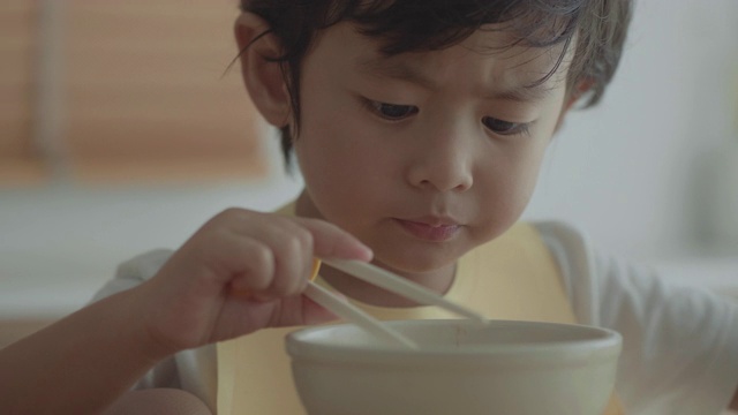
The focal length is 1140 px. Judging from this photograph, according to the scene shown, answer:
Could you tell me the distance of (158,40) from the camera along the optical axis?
2281 millimetres

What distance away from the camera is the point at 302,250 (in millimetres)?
682

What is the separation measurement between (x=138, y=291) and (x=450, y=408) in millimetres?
268

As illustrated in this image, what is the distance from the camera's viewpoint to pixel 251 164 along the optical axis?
2.30 m

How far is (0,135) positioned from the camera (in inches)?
86.3

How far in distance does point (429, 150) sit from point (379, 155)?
5cm

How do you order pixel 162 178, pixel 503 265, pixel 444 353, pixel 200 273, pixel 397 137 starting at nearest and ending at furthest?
pixel 444 353
pixel 200 273
pixel 397 137
pixel 503 265
pixel 162 178

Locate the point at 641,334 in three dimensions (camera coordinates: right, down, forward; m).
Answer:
(0.27, 0.13, 1.14)

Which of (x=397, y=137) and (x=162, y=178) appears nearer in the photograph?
(x=397, y=137)

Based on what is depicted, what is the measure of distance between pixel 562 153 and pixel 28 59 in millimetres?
1164

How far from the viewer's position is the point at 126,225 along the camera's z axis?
2285 millimetres

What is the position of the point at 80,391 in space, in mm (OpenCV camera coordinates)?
(-200, 127, 791)

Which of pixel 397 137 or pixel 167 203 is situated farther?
pixel 167 203

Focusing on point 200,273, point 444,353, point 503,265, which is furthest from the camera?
point 503,265

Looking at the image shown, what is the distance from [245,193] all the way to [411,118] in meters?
1.53

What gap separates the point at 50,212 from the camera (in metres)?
2.27

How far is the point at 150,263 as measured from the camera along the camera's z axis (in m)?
1.07

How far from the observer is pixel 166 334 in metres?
0.72

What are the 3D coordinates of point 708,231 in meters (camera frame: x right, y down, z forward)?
(0.80, 0.06, 2.67)

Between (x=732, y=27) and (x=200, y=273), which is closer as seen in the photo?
(x=200, y=273)

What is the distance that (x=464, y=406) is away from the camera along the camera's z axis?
575 mm

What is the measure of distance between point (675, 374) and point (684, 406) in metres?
0.04
